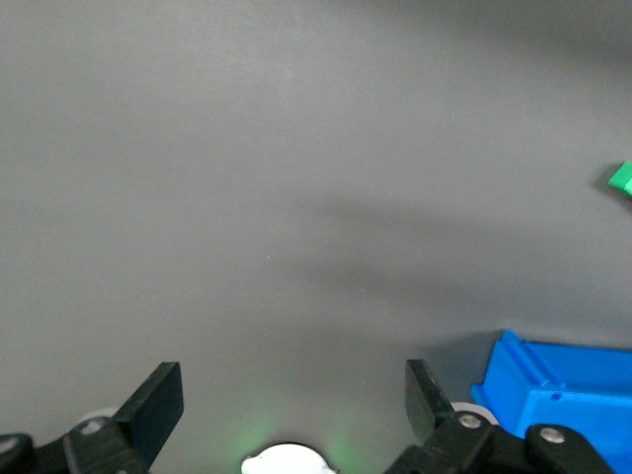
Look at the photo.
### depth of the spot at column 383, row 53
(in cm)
~50.7 cm

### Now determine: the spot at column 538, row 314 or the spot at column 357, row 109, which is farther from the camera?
the spot at column 538, row 314

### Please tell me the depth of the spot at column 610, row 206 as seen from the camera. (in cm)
~56.4 cm

